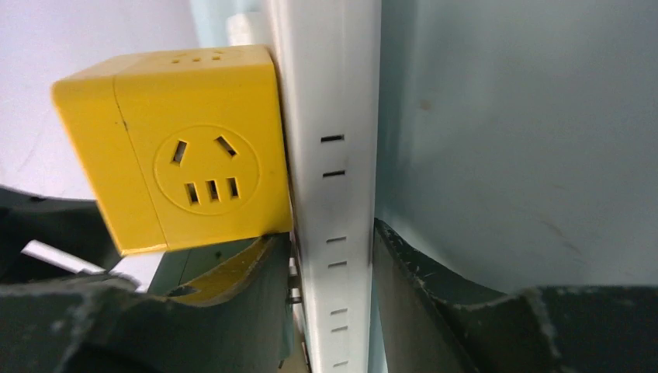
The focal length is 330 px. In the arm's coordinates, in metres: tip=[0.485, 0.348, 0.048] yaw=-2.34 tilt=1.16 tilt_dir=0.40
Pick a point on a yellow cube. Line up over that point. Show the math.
Yellow cube: pixel (170, 114)
Spot straight below the gripper: (379, 212)
Offset right in the picture: about 0.008 m, after correcting for the viewing angle (in raw pixels, the point is left of the landing spot)
Offset up in the picture: about 0.061 m
Picture right, in the arm's axes = (cos(yaw), sin(yaw)) = (cos(-2.34), sin(-2.34)) = (-0.696, -0.718)
Picture up, in the arm's axes = (-sin(yaw), cos(yaw)) = (0.718, -0.696)
Move = offset right * picture right + offset up * picture up = 0.008 * (-0.696, -0.718) + 0.061 * (0.718, -0.696) = (0.038, -0.048) m
New position = tip + move = (0.485, 0.348) + (0.038, -0.048) = (0.523, 0.300) m
Distance to move = sqrt(0.038^2 + (-0.048)^2) = 0.061 m
Lined up before the move (within 0.02 m)? 0.061 >= 0.02, so no
